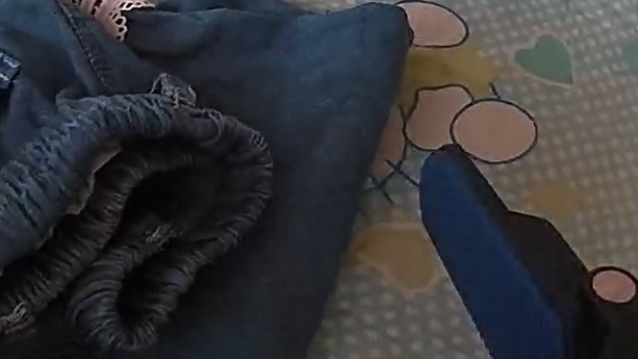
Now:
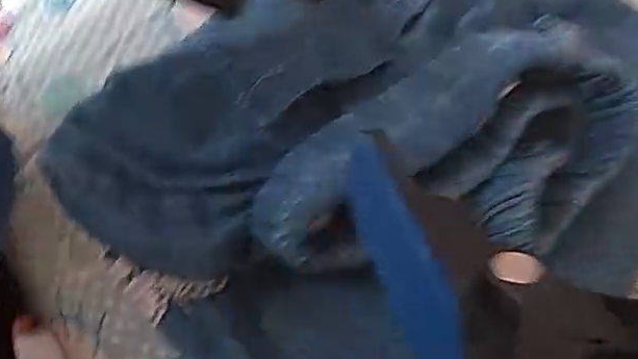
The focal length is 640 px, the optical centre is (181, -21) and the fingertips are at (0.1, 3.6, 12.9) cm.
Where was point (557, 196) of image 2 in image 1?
[159, 280]
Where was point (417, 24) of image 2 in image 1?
[1, 115]
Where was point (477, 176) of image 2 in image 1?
[77, 265]
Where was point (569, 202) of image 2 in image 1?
[169, 286]
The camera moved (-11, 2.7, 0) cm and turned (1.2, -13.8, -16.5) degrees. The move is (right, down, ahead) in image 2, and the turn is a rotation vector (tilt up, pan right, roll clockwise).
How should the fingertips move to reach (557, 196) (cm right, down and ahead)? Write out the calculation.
In image 1: (159, 280)
Lens distortion: too large to triangulate
Depth ~ 16.5 cm
Right of the camera ~ 11.6 cm
Down from the camera ~ 6.7 cm
From the fingertips = (right, down, depth) - fingertips = (11.6, 6.7, 16.5) - (0.1, 3.6, 12.9) = (11.5, 3.1, 3.6) cm
Between the fingers? no
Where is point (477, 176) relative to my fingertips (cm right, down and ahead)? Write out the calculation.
In image 1: (77, 265)
Lens distortion: too large to triangulate
Depth ~ 17.0 cm
Right of the camera ~ 8.8 cm
Down from the camera ~ 5.9 cm
From the fingertips = (right, down, depth) - fingertips = (8.8, 5.9, 17.0) - (0.1, 3.6, 12.9) = (8.7, 2.3, 4.1) cm
Between the fingers? no
